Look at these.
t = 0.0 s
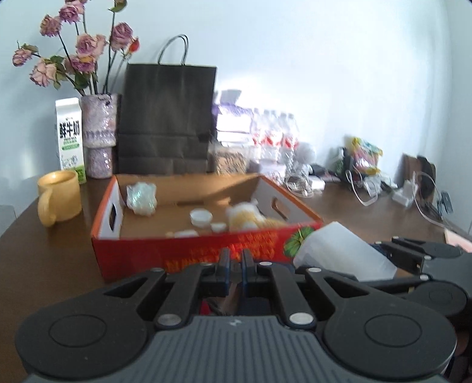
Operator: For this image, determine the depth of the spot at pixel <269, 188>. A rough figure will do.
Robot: Around 49 cm
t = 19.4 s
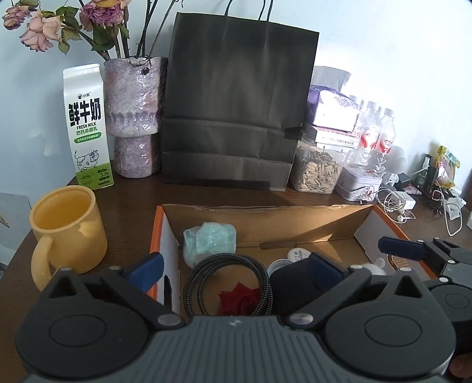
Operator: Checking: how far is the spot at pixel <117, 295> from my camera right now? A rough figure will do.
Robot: Around 7 cm
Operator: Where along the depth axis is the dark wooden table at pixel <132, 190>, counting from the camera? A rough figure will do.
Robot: Around 40 cm
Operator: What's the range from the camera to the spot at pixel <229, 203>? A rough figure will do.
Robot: Around 41 cm
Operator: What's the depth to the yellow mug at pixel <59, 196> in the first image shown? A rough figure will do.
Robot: Around 32 cm
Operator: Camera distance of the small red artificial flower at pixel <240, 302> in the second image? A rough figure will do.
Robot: Around 20 cm
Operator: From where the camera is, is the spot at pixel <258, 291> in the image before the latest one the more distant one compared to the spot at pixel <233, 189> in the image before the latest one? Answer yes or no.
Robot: No
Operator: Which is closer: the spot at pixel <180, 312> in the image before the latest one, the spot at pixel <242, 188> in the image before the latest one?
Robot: The spot at pixel <180, 312> in the image before the latest one
